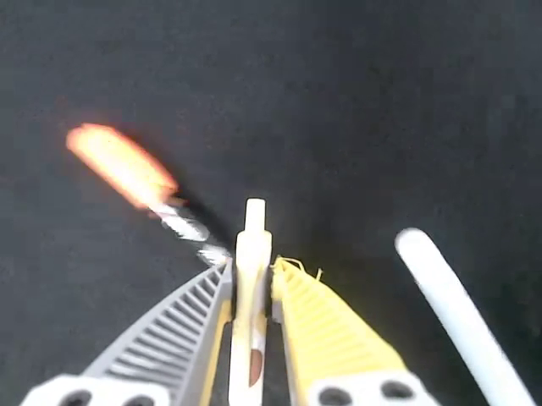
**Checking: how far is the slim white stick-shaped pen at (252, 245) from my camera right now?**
Approximately 12.0 centimetres

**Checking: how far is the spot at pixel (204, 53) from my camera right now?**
Approximately 15.5 centimetres

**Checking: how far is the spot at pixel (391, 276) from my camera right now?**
Approximately 13.8 centimetres

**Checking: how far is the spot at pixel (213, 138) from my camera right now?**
Approximately 15.3 centimetres

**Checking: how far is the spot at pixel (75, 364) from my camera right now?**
Approximately 15.7 centimetres

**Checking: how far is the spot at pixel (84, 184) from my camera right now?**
Approximately 16.2 centimetres

